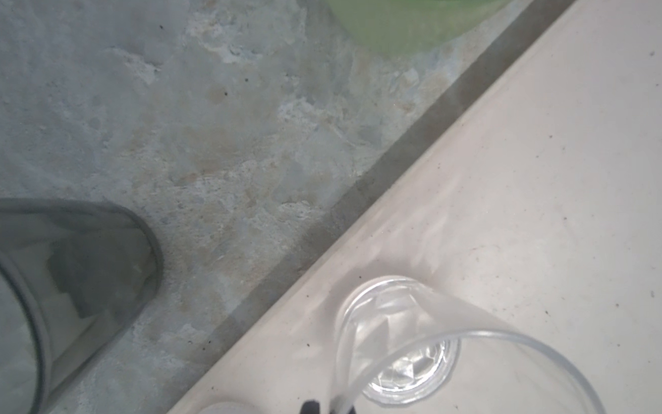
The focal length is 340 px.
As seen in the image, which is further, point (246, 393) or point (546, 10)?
point (246, 393)

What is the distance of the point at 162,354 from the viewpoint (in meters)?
0.17

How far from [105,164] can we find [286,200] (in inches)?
3.45

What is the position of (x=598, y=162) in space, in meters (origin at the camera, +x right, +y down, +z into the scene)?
(0.115, -0.018, 0.146)

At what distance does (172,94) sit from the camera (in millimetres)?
157

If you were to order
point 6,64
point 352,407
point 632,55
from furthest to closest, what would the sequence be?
point 6,64
point 632,55
point 352,407

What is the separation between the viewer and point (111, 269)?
0.13 metres

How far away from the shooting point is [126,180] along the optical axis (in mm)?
164

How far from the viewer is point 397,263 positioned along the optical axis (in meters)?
0.16

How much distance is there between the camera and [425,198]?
15.3 cm

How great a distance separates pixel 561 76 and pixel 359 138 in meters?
0.09

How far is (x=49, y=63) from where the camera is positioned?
15.9 centimetres

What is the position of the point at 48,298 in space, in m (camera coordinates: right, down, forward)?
(-0.079, 0.024, 0.095)

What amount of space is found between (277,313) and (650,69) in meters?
0.19

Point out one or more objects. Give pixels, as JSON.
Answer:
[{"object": "clear glass", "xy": [485, 412]}]

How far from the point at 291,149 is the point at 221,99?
0.122 ft

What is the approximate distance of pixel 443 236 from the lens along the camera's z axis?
0.507 feet
